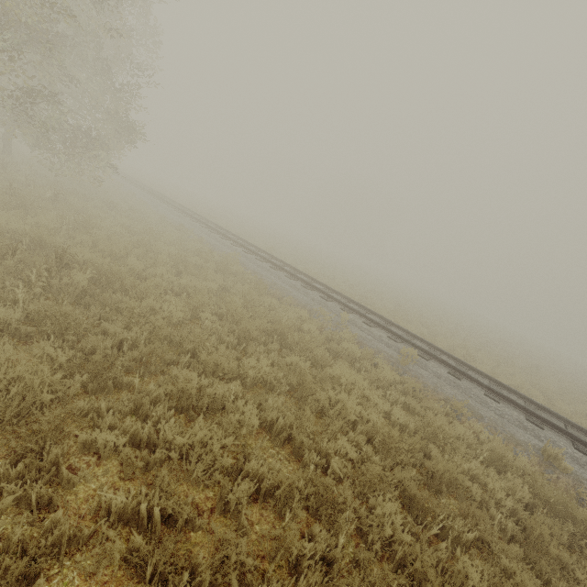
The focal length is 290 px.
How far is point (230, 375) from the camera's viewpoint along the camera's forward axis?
507cm

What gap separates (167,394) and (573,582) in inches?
239

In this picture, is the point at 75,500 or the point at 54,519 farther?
the point at 75,500

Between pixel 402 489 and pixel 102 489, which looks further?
pixel 402 489

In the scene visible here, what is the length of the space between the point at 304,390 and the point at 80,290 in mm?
4690

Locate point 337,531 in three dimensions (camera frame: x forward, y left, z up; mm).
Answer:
(3309, -501, -2683)

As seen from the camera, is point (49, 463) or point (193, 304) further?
point (193, 304)

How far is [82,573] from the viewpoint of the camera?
233 centimetres

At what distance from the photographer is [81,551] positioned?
2459 millimetres

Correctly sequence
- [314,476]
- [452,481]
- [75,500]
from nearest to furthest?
[75,500]
[314,476]
[452,481]

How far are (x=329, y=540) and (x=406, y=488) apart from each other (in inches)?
58.8

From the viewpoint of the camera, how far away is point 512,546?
3854 millimetres

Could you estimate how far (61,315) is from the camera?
445cm

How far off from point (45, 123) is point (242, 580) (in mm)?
13257

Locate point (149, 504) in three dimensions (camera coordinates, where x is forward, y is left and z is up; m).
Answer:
(2.80, 1.38, -2.02)

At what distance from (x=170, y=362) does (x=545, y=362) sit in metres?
29.8

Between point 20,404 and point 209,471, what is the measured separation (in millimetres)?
2177

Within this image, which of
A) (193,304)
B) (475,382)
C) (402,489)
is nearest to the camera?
(402,489)

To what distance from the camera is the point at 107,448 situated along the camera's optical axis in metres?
3.16

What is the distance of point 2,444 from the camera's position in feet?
9.36

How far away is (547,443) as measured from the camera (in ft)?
22.3
